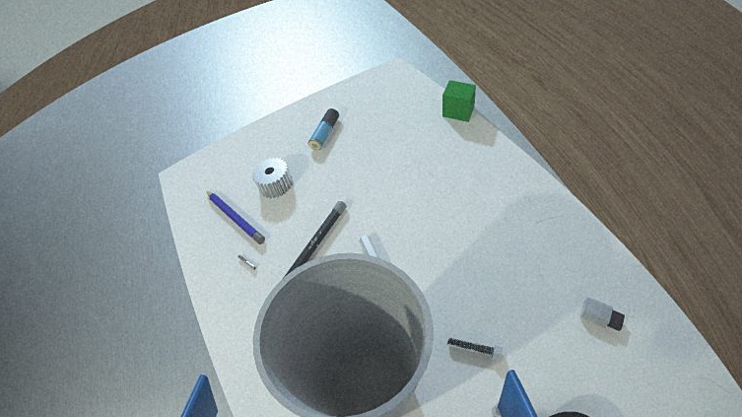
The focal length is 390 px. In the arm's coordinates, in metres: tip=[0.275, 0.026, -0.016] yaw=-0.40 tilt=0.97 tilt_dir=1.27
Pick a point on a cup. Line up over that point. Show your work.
Cup: pixel (344, 340)
Where the gripper would land if it went straight down: (371, 414)
Offset right in the picture ≈ -0.020 m
Offset up in the picture ≈ 0.052 m
Picture right, in the arm's axes = (cos(yaw), sin(yaw)) = (cos(-0.40), sin(-0.40)) = (0.921, -0.389)
Picture up, in the arm's axes = (-sin(yaw), cos(yaw)) = (0.389, 0.921)
Move = offset right · picture right + offset up · picture up = -0.020 · (0.921, -0.389) + 0.052 · (0.389, 0.921) = (0.002, 0.056) m
Goal = tip + move = (0.275, 0.026) + (0.002, 0.056) = (0.277, 0.082) m
Length of the move = √(0.002² + 0.056²) = 0.056 m
Lined up already (within 0.02 m)? 0.056 ≥ 0.02, so no
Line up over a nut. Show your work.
Nut: pixel (494, 412)
Where the gripper would land if it went straight down: (371, 414)
Offset right in the picture ≈ 0.069 m
Offset up in the picture ≈ 0.006 m
Picture right, in the arm's axes = (cos(yaw), sin(yaw)) = (cos(-0.40), sin(-0.40)) = (0.921, -0.389)
Picture up, in the arm's axes = (-sin(yaw), cos(yaw)) = (0.389, 0.921)
Move = offset right · picture right + offset up · picture up = 0.069 · (0.921, -0.389) + 0.006 · (0.389, 0.921) = (0.066, -0.021) m
Goal = tip + move = (0.275, 0.026) + (0.066, -0.021) = (0.341, 0.005) m
Length of the move = √(0.066² + (-0.021)²) = 0.069 m
Lined up already (within 0.02 m)? 0.069 ≥ 0.02, so no
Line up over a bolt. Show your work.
Bolt: pixel (478, 348)
Where the gripper would land if it went straight down: (371, 414)
Offset right in the picture ≈ 0.064 m
Offset up in the picture ≈ 0.050 m
Picture right, in the arm's axes = (cos(yaw), sin(yaw)) = (cos(-0.40), sin(-0.40)) = (0.921, -0.389)
Picture up, in the arm's axes = (-sin(yaw), cos(yaw)) = (0.389, 0.921)
Move = offset right · picture right + offset up · picture up = 0.064 · (0.921, -0.389) + 0.050 · (0.389, 0.921) = (0.078, 0.021) m
Goal = tip + move = (0.275, 0.026) + (0.078, 0.021) = (0.353, 0.047) m
Length of the move = √(0.078² + 0.021²) = 0.081 m
Lined up already (within 0.02 m)? 0.081 ≥ 0.02, so no
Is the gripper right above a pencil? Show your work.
Pencil: pixel (318, 236)
Where the gripper would land if it went straight down: (371, 414)
Offset right in the picture ≈ -0.046 m
Offset up in the picture ≈ 0.150 m
Picture right, in the arm's axes = (cos(yaw), sin(yaw)) = (cos(-0.40), sin(-0.40)) = (0.921, -0.389)
Picture up, in the arm's axes = (-sin(yaw), cos(yaw)) = (0.389, 0.921)
Move = offset right · picture right + offset up · picture up = -0.046 · (0.921, -0.389) + 0.150 · (0.389, 0.921) = (0.016, 0.156) m
Goal = tip + move = (0.275, 0.026) + (0.016, 0.156) = (0.291, 0.182) m
Length of the move = √(0.016² + 0.156²) = 0.157 m
Lined up (within 0.02 m)? 0.157 ≥ 0.02, so no
